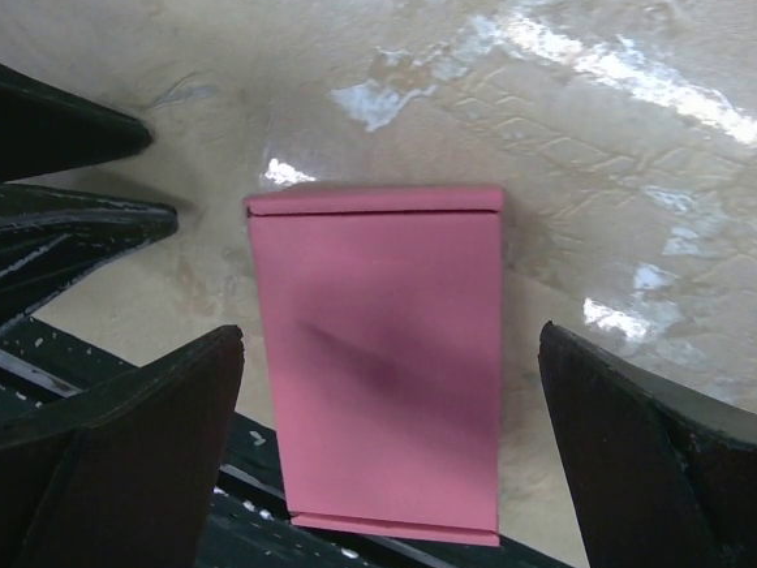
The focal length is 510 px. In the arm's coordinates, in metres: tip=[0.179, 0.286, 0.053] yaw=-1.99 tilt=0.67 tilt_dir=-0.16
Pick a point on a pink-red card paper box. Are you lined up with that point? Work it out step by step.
Pink-red card paper box: at (378, 278)
Where the gripper would land, going straight down: (400, 314)
Offset right in the picture ≈ -0.008 m
Offset up in the picture ≈ 0.012 m
Picture right, in the arm's axes = (cos(yaw), sin(yaw)) = (cos(-1.99), sin(-1.99)) = (-0.407, -0.913)
Picture up, in the arm's axes = (-sin(yaw), cos(yaw)) = (0.913, -0.407)
Move = offset right × picture right + offset up × picture up = -0.008 × (-0.407, -0.913) + 0.012 × (0.913, -0.407) = (0.014, 0.002) m
Target = tip + move = (0.179, 0.286) + (0.014, 0.002) = (0.193, 0.288) m
Distance to move = √(0.014² + 0.002²) = 0.014 m
Lined up (within 0.02 m)? 0.014 < 0.02, so yes
